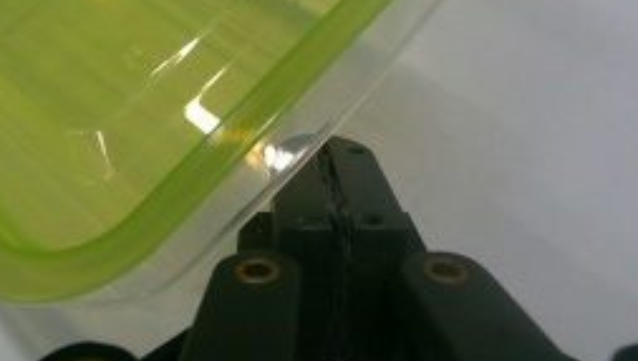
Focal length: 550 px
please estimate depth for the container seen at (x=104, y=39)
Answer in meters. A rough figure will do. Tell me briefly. Roughly 0.16 m.
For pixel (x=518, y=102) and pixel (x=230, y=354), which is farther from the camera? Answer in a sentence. It's pixel (x=518, y=102).
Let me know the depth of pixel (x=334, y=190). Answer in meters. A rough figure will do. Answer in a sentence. Pixel (x=334, y=190) sits about 0.09 m away.
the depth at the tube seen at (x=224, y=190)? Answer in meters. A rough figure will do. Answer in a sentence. No tube in view, so I can't say.
